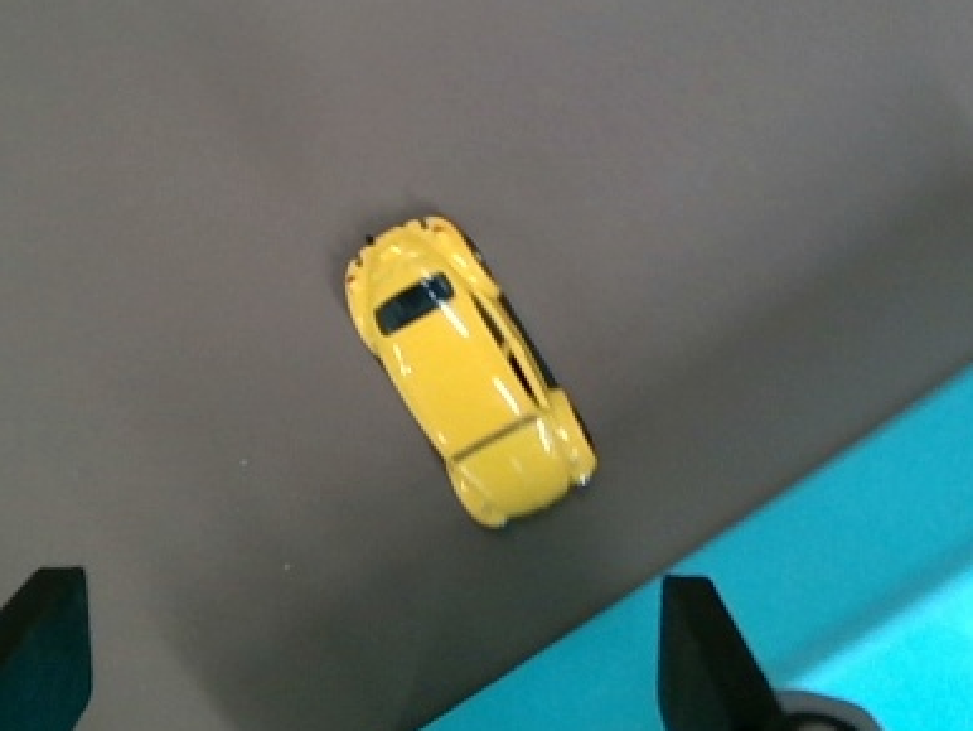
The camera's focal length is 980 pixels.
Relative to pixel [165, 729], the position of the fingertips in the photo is higher.
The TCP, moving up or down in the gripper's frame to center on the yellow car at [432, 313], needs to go 2.1 cm up.
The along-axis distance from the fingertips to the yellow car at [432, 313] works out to 13.9 cm.
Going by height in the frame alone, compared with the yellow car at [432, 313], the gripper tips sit lower.
